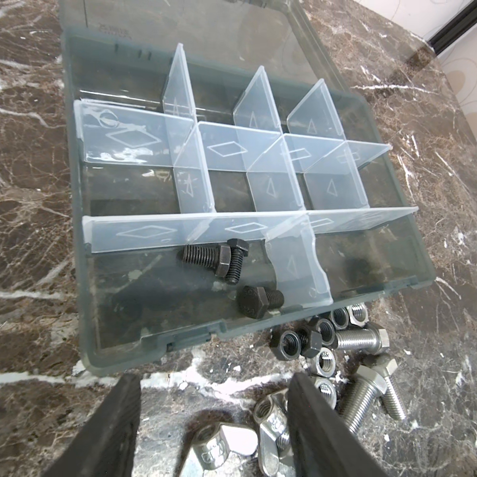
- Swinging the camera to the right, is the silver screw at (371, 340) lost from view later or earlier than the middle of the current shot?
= later
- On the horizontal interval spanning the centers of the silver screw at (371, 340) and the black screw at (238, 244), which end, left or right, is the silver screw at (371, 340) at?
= right
